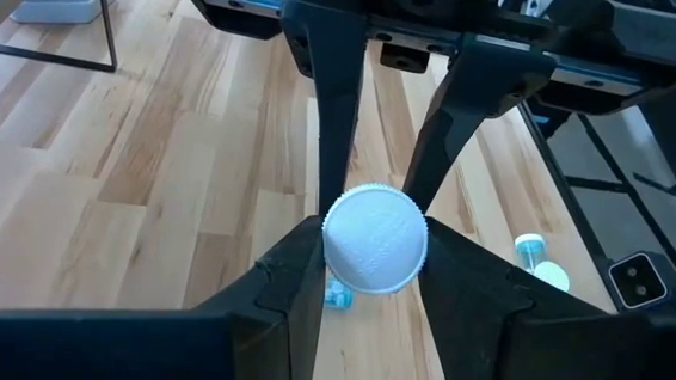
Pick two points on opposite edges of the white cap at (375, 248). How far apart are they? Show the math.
True span: about 2.7 cm
Opposite edges: (375, 184), (375, 293)
Apparent span = 293 - 184 = 109 px
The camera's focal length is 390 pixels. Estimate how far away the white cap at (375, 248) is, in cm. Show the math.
Depth = focal length * true span / apparent span = 390 * 2.7 / 109 = 9.7 cm
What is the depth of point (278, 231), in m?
0.33
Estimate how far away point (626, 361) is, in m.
0.04
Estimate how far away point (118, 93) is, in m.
0.38
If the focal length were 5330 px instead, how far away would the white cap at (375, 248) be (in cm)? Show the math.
Depth = focal length * true span / apparent span = 5330 * 2.7 / 109 = 132.0 cm
